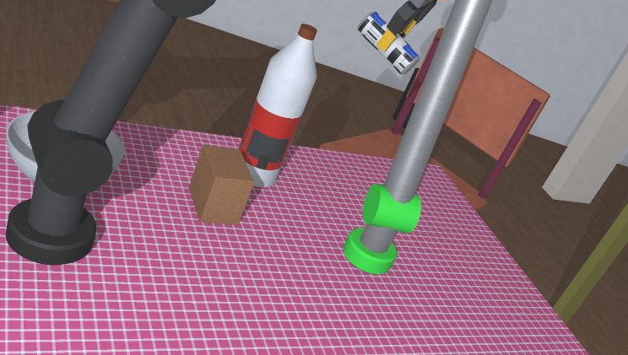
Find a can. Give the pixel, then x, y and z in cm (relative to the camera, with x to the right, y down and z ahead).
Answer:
(395, 51), at (16.1, -25.0, 137.7)

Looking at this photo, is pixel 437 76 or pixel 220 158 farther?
pixel 220 158

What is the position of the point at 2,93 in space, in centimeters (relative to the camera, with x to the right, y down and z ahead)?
(-114.4, -31.0, 258.9)

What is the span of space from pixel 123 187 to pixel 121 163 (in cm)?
7.3

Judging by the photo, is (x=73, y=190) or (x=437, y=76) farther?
(x=437, y=76)

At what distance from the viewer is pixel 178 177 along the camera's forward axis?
4.095 feet

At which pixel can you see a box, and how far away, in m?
(220, 185), 1.129 m

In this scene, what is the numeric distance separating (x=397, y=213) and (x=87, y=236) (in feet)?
1.605

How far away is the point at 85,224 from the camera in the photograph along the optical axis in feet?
3.292

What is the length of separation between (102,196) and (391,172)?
0.472 meters

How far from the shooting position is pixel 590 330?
2677 mm

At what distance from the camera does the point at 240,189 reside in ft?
3.766

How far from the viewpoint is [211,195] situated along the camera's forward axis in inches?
44.69

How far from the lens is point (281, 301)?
107.0 centimetres

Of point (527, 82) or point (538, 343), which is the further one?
point (527, 82)

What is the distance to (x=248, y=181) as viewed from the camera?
1.144 metres

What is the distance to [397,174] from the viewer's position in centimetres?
115.3

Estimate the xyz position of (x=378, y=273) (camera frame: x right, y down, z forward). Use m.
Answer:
(0.113, 0.168, 1.213)

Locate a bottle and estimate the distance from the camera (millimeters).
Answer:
(279, 107), 1229 millimeters

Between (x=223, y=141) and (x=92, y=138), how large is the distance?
1.758 feet
